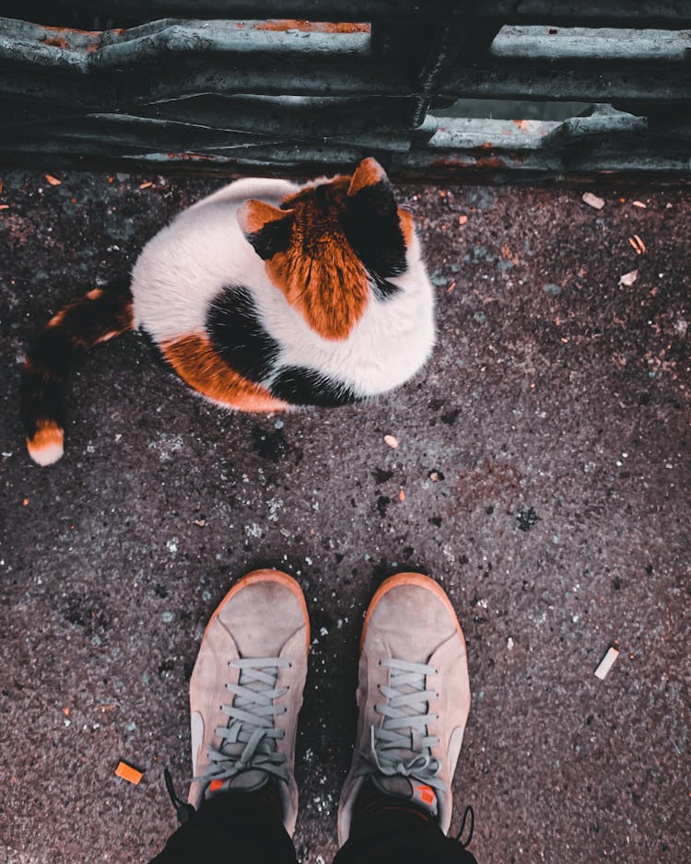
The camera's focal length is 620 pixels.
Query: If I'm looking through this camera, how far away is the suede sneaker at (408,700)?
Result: 64.1 centimetres.
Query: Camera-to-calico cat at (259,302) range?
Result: 50.8 centimetres.
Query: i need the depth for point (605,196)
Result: 63.1 centimetres.
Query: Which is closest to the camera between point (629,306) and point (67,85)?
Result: Point (67,85).
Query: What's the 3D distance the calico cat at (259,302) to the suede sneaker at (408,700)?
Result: 43.1 centimetres.
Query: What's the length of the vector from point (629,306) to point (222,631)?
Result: 53.8 centimetres.
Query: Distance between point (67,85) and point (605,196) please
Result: 50.3 centimetres.
